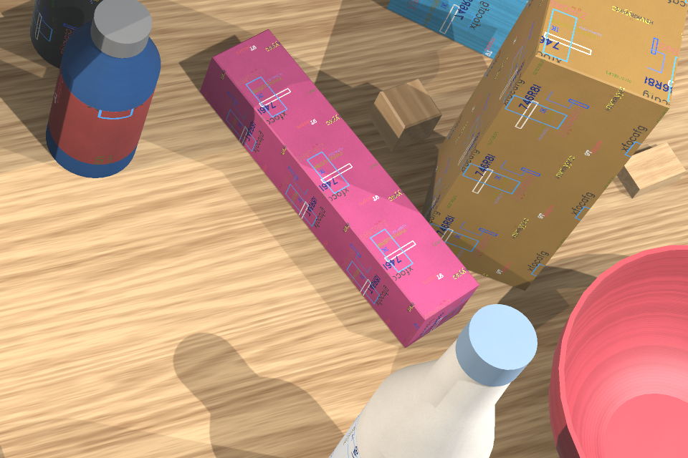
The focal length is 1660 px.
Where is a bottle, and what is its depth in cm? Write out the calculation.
Pixel: (104, 90)
Opposite edges: (58, 75), (151, 99)
Apparent size = √((151 − 58)² + (99 − 75)²) = 96 px
True size ≈ 5.1 cm
Distance = focal length × true size ÷ apparent size = 1660 × 5.1 ÷ 96 = 88.2 cm
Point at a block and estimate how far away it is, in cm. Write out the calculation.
Pixel: (651, 170)
Opposite edges: (642, 151), (657, 188)
Apparent size = √((657 − 642)² + (188 − 151)²) = 40 px
True size ≈ 2.6 cm
Distance = focal length × true size ÷ apparent size = 1660 × 2.6 ÷ 40 = 107.9 cm
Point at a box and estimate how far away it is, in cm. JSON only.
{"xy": [551, 129], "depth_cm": 85.0}
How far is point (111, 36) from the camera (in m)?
0.85
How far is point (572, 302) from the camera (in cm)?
98.5
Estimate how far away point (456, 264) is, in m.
0.93
